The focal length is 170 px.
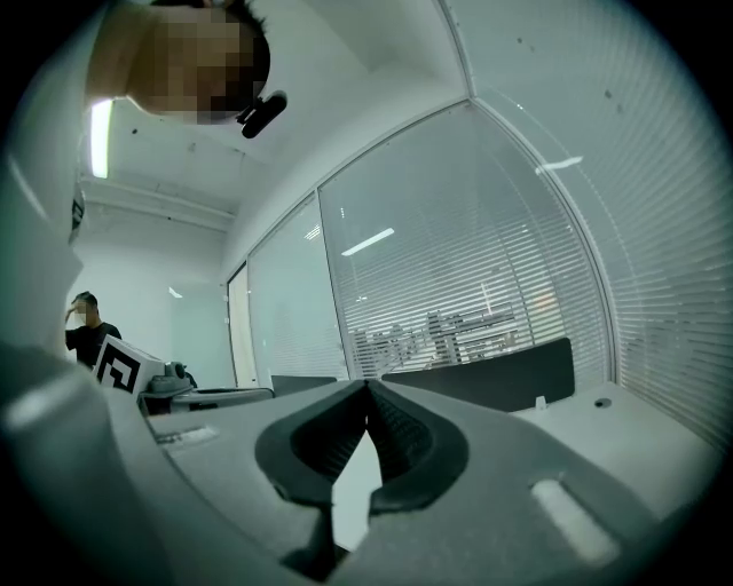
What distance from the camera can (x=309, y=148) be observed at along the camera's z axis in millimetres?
1425

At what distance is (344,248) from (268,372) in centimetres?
126.9

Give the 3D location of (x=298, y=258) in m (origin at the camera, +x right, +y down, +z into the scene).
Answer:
(-0.530, -0.273, 1.273)

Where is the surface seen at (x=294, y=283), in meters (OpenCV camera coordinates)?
(-0.547, -0.077, 1.259)

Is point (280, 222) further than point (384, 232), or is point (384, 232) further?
point (280, 222)

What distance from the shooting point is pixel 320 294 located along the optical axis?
109.5cm

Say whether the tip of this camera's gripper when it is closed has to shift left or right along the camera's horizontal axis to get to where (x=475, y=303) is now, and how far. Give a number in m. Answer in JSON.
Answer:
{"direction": "right", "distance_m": 0.460}

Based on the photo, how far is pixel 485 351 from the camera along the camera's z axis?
60.6 cm

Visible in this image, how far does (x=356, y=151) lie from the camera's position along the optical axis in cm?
107.6

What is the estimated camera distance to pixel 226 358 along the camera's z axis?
1918 mm

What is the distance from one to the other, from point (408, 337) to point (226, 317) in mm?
2590

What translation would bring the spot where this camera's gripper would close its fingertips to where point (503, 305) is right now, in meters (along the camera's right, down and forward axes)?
(0.554, -0.006, 0.482)

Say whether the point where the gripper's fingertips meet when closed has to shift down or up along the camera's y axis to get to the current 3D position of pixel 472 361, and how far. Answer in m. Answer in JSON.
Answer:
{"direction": "down", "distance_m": 0.228}

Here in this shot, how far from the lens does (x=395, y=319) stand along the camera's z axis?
0.826 meters

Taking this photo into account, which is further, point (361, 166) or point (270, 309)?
point (270, 309)

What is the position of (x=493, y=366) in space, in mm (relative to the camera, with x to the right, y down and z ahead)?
(475, 278, 539)

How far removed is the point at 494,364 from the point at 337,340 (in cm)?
78.4

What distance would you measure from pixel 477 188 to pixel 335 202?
90.0 centimetres

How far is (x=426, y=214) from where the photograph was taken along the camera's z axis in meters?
0.791

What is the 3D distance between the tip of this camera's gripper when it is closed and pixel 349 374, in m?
0.912

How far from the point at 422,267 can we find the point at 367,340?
0.466 meters

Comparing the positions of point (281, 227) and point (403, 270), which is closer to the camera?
point (403, 270)

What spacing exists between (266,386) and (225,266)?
1.987m

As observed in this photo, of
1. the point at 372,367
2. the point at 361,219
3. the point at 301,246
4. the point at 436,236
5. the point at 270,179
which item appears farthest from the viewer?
the point at 270,179

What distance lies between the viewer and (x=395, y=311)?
2.725ft

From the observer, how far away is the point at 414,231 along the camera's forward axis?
32.26 inches

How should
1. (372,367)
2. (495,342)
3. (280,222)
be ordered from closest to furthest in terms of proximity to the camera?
(495,342)
(372,367)
(280,222)
